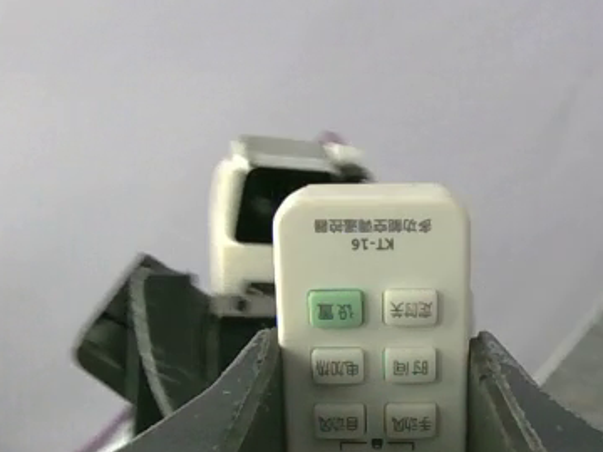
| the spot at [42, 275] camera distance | 30 inches |
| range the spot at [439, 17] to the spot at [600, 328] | 14 inches |
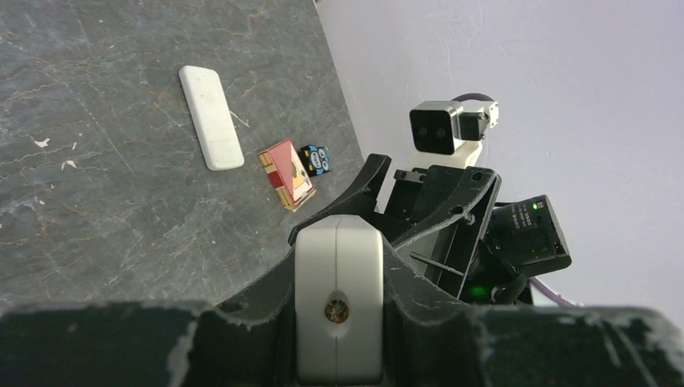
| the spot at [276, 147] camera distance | 21 inches |
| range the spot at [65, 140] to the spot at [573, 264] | 32 inches |
